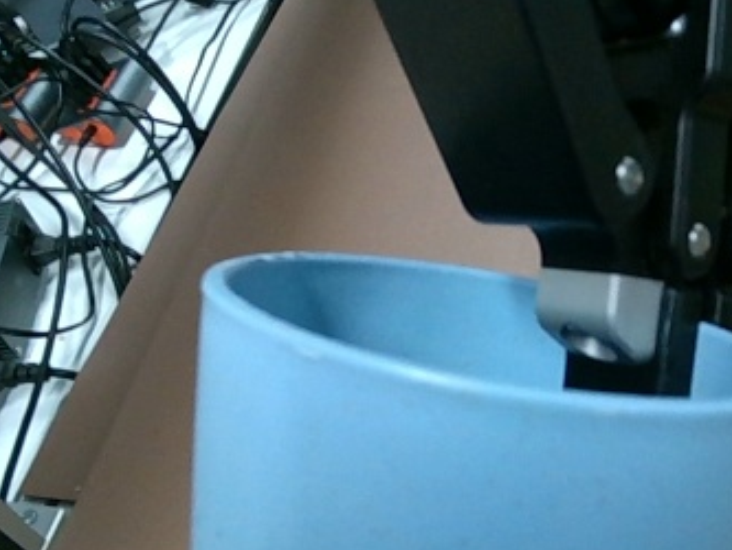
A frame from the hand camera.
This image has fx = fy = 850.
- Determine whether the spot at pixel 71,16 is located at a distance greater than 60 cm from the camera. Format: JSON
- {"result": true}
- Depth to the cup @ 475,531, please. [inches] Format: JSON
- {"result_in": 3.2}
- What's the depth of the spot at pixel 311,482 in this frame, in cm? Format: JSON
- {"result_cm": 8.7}
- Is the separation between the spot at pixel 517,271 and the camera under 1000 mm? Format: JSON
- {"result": true}
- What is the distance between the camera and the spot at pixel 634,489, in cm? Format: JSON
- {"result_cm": 8.2}
